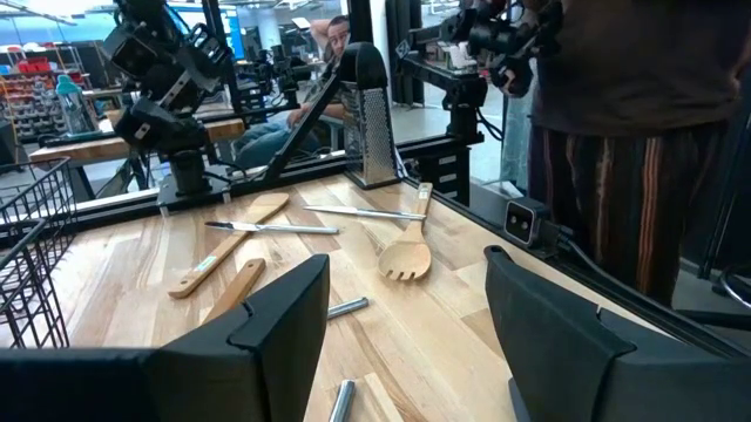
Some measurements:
Moving straight along its axis, the tool tip reaches the level of the pale wooden spatula at [405, 257] after 313 millimetres.
